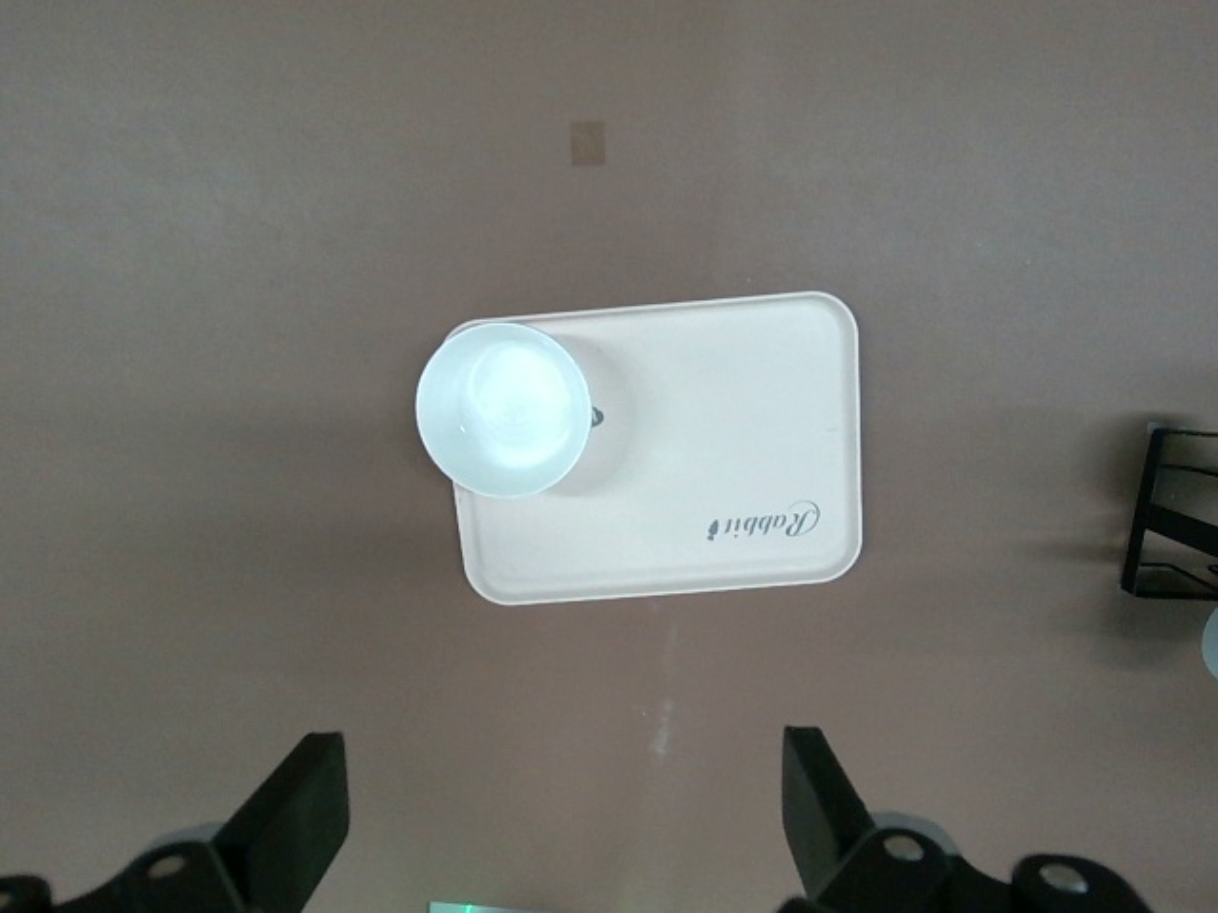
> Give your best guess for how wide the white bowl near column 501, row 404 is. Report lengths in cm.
11.6 cm.
